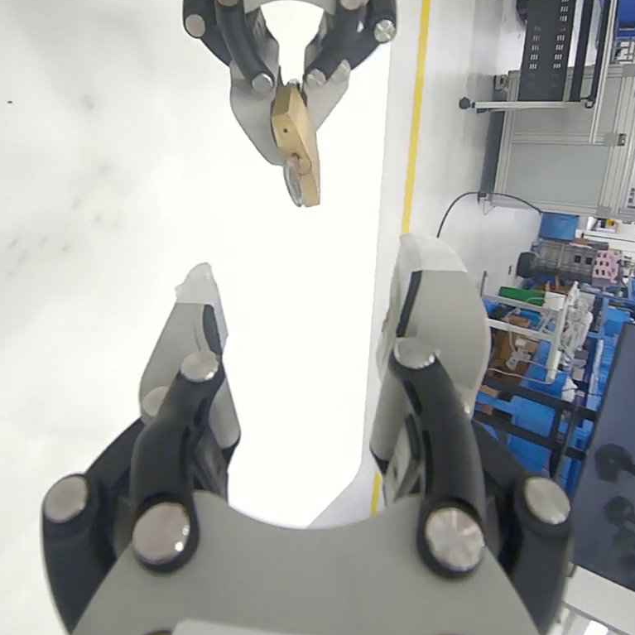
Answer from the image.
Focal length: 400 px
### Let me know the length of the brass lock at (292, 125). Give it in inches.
Roughly 2.2 inches.

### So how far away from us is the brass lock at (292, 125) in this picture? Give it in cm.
Looks like 16.6 centimetres.

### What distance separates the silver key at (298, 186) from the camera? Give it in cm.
Estimated at 19.0 centimetres.

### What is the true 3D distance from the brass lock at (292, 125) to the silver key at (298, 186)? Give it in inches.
About 1.3 inches, straight-line.

